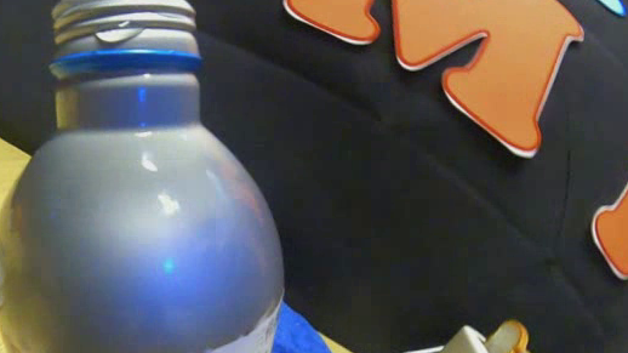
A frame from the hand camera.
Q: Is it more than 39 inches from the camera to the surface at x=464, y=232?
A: no
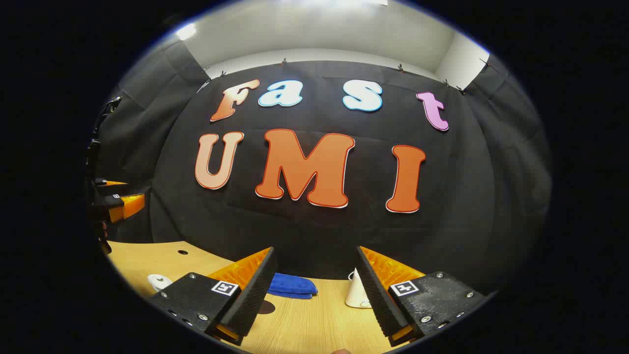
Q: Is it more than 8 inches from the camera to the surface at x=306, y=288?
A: yes
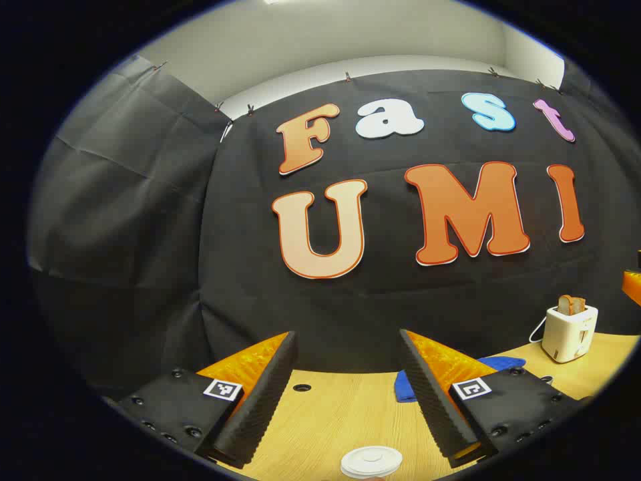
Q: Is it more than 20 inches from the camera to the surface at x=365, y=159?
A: yes
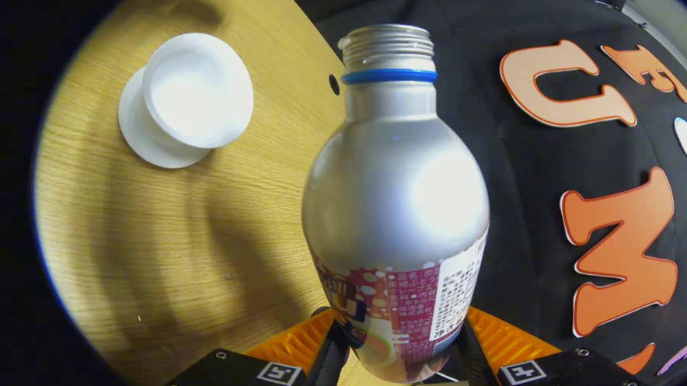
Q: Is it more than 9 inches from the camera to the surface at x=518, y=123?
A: yes
